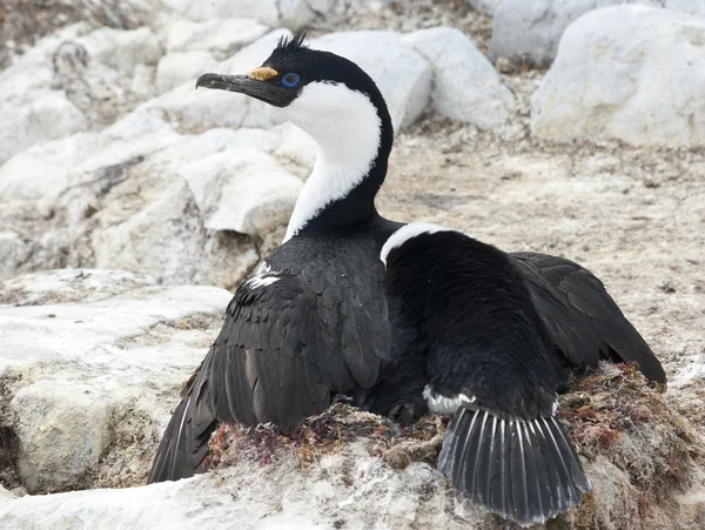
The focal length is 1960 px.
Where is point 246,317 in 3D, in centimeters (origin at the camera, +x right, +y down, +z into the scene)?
(-42, 21, 764)

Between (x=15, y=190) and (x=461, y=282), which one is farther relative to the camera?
(x=15, y=190)

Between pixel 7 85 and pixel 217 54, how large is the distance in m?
2.21

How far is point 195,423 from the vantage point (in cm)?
785

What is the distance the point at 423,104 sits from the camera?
18828mm

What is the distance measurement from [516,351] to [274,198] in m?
7.60

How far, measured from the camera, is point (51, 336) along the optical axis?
1012 centimetres

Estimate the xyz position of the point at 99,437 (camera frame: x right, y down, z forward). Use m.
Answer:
(-1.17, 0.80, 9.03)

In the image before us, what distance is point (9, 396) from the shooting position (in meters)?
9.17

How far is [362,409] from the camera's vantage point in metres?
7.27

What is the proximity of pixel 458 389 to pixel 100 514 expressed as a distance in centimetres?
134

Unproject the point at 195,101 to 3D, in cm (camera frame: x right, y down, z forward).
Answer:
(-153, -159, 1906)

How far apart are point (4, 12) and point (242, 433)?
15305 millimetres

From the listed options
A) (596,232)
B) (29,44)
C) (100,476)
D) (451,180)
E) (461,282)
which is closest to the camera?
(461,282)

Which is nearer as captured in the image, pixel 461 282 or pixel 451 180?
pixel 461 282

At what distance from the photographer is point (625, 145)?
655 inches

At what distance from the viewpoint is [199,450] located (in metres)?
7.74

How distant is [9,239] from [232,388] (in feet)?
29.0

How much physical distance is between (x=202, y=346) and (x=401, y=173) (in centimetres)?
661

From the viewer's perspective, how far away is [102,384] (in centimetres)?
937

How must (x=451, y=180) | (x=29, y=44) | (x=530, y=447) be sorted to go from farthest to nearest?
(x=29, y=44)
(x=451, y=180)
(x=530, y=447)

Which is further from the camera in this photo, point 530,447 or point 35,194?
point 35,194

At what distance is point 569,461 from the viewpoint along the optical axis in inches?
243
